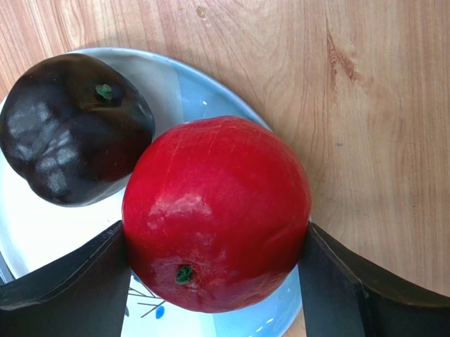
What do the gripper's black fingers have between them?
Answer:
They have a round, glossy red fruit between them.
Am I to the right of the glossy dark purple-brown fruit at (73, 126), meaning I should slide left? Write 1 for yes and 0 for no.
Answer:
1
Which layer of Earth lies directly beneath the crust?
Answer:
The mantle lies directly beneath the crust.
Give me the depth of the round glossy red fruit at (217, 211).
Answer:
I'd estimate 4.6 in.
How far must the end effector move forward until its tips are level with the glossy dark purple-brown fruit at (73, 126)?
Answer:
0.9 in.
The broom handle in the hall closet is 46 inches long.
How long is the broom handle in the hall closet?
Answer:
The broom handle is 46 inches long.
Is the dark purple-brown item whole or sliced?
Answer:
Whole
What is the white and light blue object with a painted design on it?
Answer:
It is a plate.
